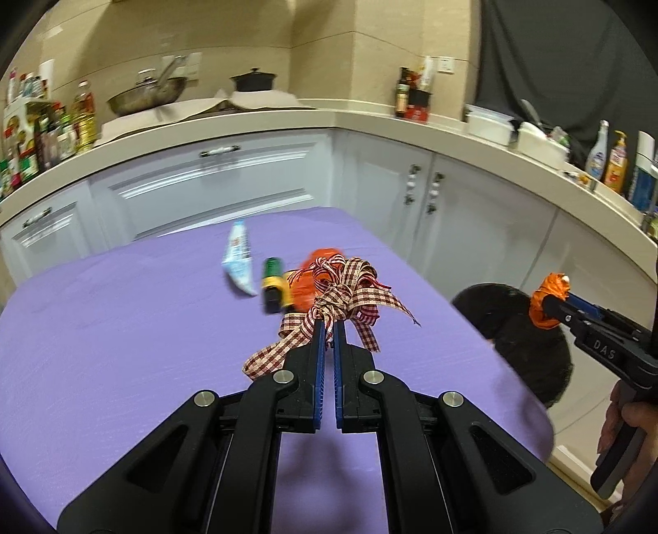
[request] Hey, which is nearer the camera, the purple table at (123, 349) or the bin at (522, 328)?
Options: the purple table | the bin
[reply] the purple table
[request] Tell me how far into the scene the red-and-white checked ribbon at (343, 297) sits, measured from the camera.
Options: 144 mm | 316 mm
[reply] 144 mm
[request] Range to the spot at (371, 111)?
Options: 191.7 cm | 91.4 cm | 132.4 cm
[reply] 91.4 cm
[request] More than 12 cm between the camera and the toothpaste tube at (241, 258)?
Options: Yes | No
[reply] Yes
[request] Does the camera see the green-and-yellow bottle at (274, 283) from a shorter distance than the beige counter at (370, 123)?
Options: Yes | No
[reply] Yes
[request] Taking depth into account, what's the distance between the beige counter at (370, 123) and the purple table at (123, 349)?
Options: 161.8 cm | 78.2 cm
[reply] 78.2 cm
